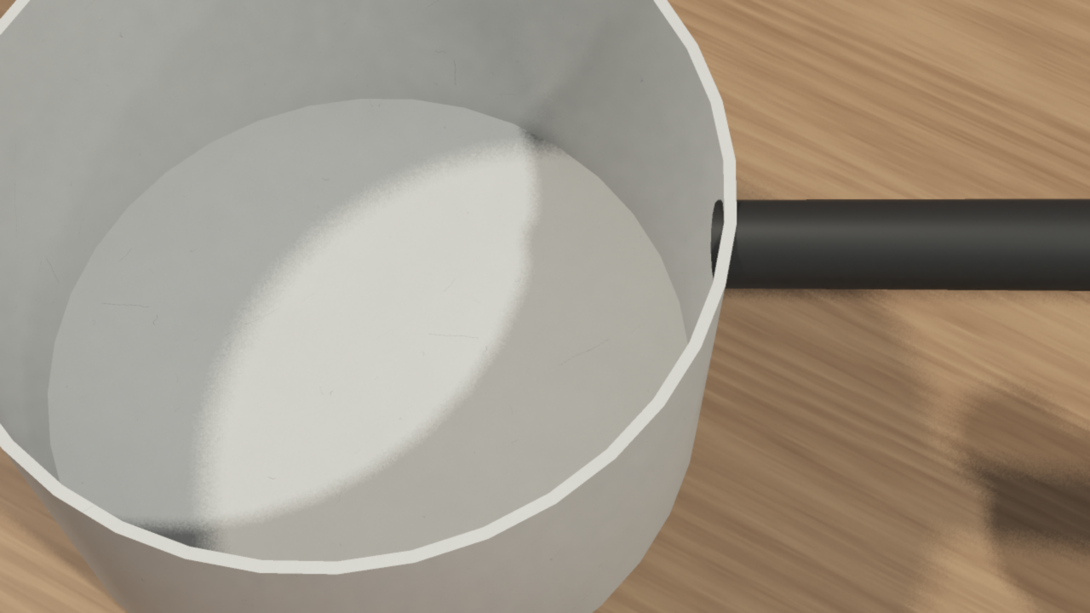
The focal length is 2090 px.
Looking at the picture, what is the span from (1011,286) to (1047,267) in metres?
0.01

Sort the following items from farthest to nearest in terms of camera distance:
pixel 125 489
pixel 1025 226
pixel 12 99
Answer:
pixel 125 489 → pixel 12 99 → pixel 1025 226

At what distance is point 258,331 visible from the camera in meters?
0.62

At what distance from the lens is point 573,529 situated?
19.77 inches

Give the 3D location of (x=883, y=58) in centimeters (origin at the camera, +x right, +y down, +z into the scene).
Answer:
(10.7, -7.9, 66.2)

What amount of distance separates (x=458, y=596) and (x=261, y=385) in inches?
5.24

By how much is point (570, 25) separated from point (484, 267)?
84 millimetres

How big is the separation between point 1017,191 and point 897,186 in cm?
3.7

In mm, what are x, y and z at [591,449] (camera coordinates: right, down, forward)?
(13, 41, 600)

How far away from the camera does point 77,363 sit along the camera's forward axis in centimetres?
61.4

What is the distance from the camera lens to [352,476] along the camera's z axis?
0.60 m

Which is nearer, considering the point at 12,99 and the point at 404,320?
the point at 12,99

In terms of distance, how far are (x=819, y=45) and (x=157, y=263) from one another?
0.22 m

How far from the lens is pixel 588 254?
62.8 cm

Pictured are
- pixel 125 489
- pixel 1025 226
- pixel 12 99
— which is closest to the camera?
pixel 1025 226

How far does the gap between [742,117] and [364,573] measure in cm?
24.1

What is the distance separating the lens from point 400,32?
62.1 cm

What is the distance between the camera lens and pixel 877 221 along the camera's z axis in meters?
0.50

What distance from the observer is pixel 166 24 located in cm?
58.9

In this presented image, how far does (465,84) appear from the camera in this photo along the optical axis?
2.096 feet

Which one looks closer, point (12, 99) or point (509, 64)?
point (12, 99)

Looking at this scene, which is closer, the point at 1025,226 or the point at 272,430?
the point at 1025,226

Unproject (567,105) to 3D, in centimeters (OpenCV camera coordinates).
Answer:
(0.7, -5.9, 62.0)
